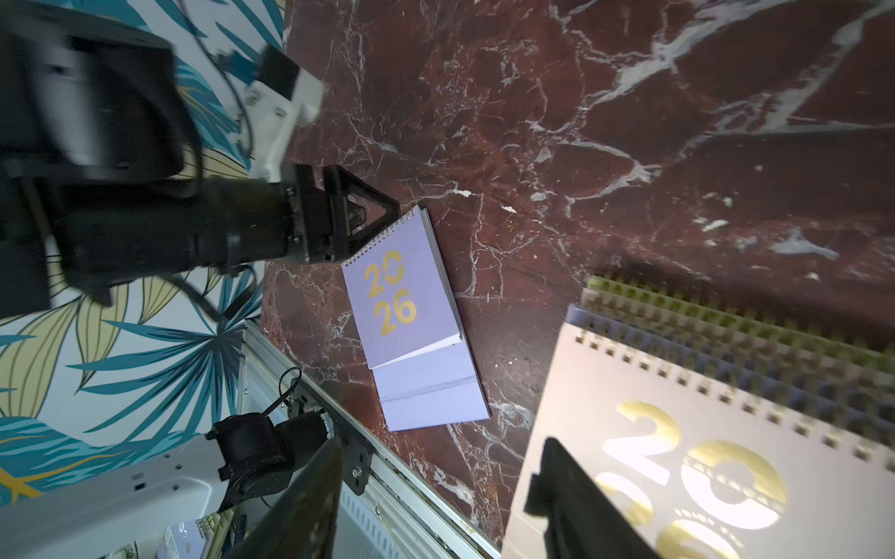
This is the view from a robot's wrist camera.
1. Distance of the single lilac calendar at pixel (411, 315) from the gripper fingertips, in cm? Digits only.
25.6
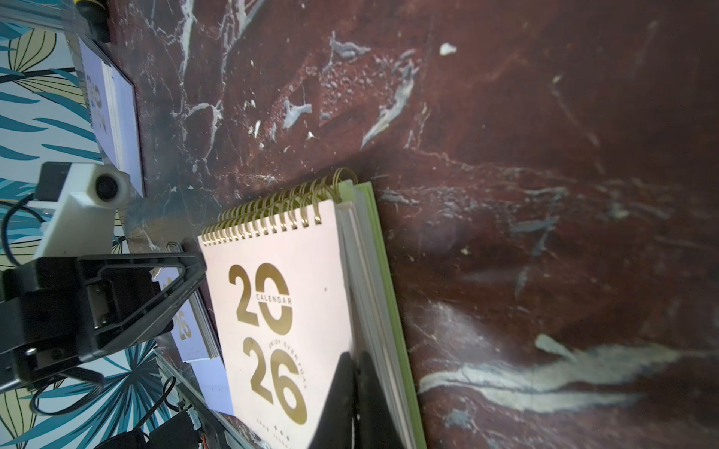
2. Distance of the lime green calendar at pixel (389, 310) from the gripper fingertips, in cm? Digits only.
3.0
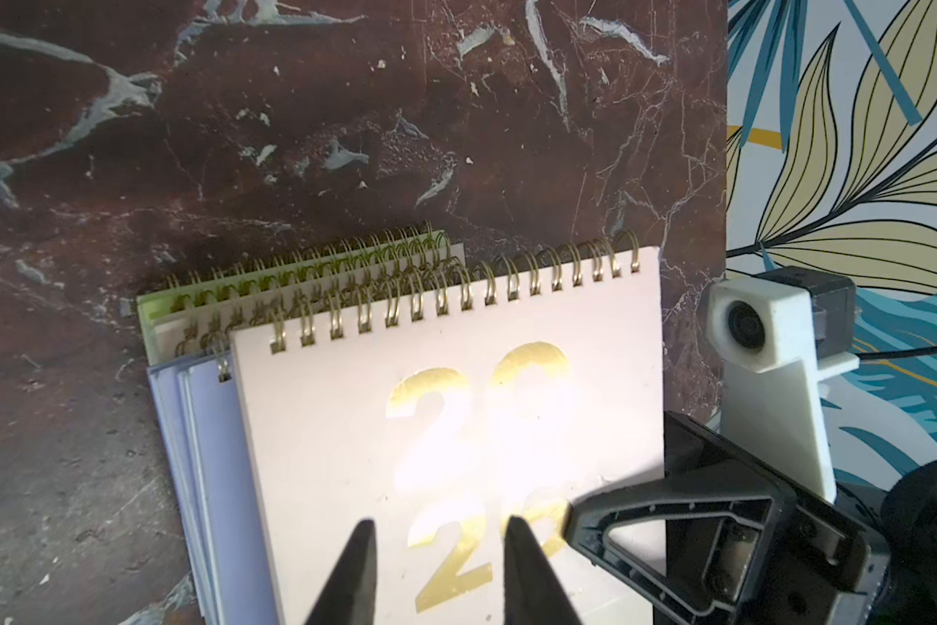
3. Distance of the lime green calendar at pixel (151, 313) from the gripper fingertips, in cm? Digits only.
14.6
